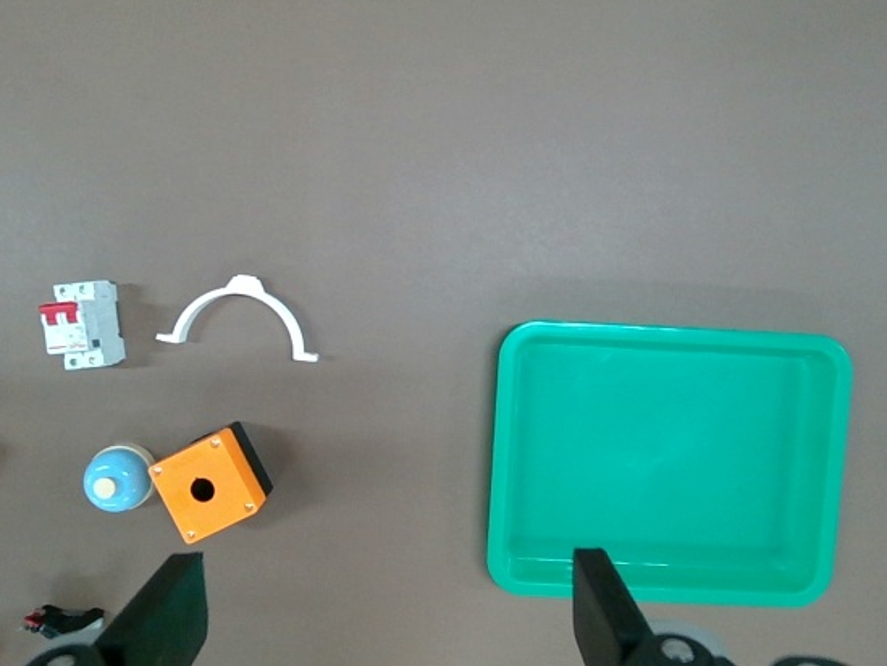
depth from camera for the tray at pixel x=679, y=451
24.1 in
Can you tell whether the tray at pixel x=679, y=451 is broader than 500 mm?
no
